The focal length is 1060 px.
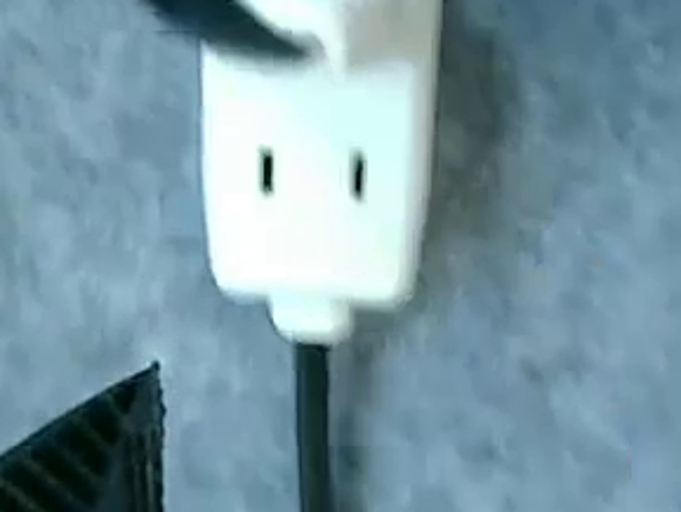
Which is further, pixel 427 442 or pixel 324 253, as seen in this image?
pixel 427 442

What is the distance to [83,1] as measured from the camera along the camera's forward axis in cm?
15.1

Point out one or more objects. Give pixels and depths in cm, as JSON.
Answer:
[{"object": "white outlet socket", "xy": [316, 140], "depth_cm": 13.8}]

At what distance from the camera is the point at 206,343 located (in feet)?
0.56

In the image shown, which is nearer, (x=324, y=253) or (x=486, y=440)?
(x=324, y=253)

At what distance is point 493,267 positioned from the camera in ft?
0.54

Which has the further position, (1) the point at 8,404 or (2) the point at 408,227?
(1) the point at 8,404

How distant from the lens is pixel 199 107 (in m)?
0.16

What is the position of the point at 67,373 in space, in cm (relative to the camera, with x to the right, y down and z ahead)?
(-4.5, 1.9, 17.1)

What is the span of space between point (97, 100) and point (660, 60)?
3.17 inches

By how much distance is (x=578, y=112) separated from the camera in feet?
0.52

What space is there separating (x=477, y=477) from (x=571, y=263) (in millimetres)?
39

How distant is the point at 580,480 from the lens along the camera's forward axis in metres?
0.18

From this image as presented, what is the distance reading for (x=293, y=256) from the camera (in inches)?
5.66

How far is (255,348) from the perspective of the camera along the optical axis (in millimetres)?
170

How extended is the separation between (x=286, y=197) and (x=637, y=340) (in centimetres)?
6.3

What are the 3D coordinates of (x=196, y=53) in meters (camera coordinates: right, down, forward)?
(-0.021, -0.030, 0.154)
